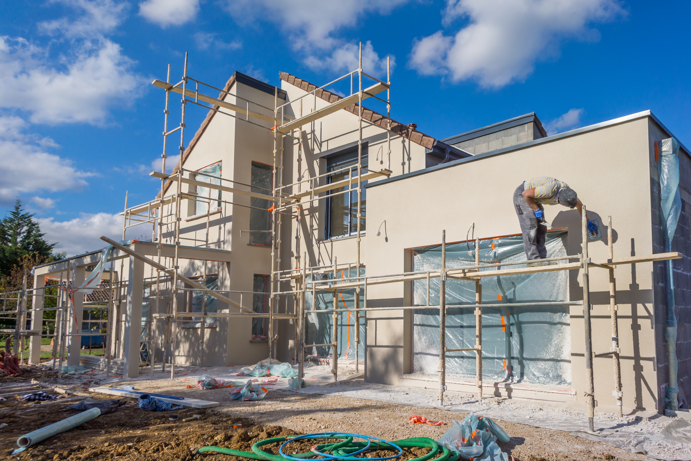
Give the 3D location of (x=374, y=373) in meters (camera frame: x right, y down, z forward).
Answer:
(0.56, 2.73, 9.27)

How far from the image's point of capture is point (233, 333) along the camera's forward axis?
12.3m

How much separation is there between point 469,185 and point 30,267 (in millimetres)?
25987

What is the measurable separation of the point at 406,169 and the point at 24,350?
51.7 feet

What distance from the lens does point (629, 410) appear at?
6125 millimetres

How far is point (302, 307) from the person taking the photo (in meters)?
9.33

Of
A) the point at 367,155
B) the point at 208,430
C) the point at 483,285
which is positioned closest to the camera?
the point at 208,430

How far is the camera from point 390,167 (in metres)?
10.9

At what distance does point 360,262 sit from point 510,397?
456 cm

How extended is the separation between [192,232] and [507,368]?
1003 centimetres

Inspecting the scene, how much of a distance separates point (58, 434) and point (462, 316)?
19.9 feet

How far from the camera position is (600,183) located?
6.81 m

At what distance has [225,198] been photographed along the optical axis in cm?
1352

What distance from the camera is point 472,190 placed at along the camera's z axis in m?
8.16

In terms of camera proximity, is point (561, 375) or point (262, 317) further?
point (262, 317)

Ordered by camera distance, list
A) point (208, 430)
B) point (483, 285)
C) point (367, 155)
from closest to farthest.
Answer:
point (208, 430)
point (483, 285)
point (367, 155)

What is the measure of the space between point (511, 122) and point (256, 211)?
25.0 ft

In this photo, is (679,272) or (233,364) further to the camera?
(233,364)

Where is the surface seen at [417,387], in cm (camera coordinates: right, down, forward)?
(127, 276, 852)

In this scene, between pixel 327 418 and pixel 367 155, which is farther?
pixel 367 155

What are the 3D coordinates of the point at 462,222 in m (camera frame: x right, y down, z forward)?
(2.00, -0.14, 8.25)

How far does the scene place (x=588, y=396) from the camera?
18.1 ft

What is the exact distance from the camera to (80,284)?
12.8m
